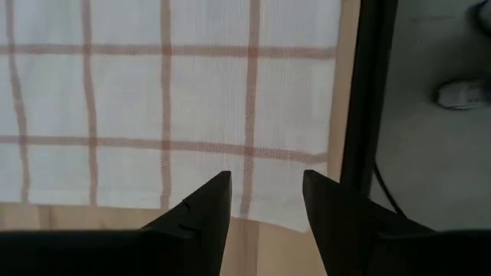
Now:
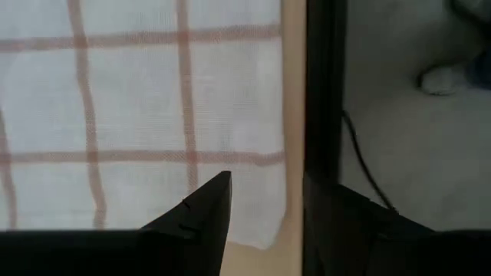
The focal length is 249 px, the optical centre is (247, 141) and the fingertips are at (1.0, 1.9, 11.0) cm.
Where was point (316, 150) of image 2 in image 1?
[355, 155]
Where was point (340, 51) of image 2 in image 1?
[385, 75]
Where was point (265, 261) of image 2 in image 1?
[302, 243]
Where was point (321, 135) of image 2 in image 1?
[361, 142]
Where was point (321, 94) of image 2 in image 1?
[365, 109]
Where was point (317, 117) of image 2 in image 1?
[359, 128]
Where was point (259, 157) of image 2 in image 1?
[306, 156]
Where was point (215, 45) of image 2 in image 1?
[279, 61]
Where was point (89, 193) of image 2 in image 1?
[159, 175]
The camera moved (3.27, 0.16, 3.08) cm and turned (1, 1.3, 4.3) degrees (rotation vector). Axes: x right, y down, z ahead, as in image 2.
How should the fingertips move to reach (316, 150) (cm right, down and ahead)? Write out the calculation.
In image 1: (355, 155)
Lens distortion: small
Corrected for the turn = (355, 155) rotated by (-1, -1.3, -4.3) degrees = (349, 151)
Shift in x = 349 - 316 = 33 px
Pixels from centre = 349 - 247 = 102 px
Depth = (focal length × move right - pixels from centre × move ahead) / shift = (249 × 3.27 - 102 × 3.08) / 33 = (814.23 - 314.16) / 33 = 500.07 / 33 = 15.2 cm
Right of the camera = (x - centre x) × depth / focal length = (316 - 247) × 15.2 / 249 = 4.2 cm
Down from the camera = (y - centre y) × depth / focal length = (150 - 141) × 15.2 / 249 = 0.5 cm
Offset = (right, down, depth) - fingertips = (4.2, 0.5, 15.2) - (1.0, 1.9, 11.0) = (3.2, -1.4, 4.2) cm
Between the fingers? no
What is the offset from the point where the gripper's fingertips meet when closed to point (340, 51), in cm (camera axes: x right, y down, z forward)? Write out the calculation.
In image 1: (385, 75)
Lens distortion: small
Corrected for the turn = (385, 75) rotated by (-1, -1.3, -4.3) degrees = (372, 71)
Shift in x = 372 - 340 = 32 px
Pixels from centre = 372 - 247 = 125 px
Depth = (focal length × move right - pixels from centre × move ahead) / shift = (249 × 3.27 - 125 × 3.08) / 32 = (814.23 - 385) / 32 = 429.23 / 32 = 13.4 cm
Right of the camera = (x - centre x) × depth / focal length = (340 - 247) × 13.4 / 249 = 5.0 cm
Down from the camera = (y - centre y) × depth / focal length = (51 - 141) × 13.4 / 249 = -4.8 cm
Offset = (right, down, depth) - fingertips = (5.0, -4.8, 13.4) - (1.0, 1.9, 11.0) = (4.0, -6.7, 2.4) cm
Between the fingers? no
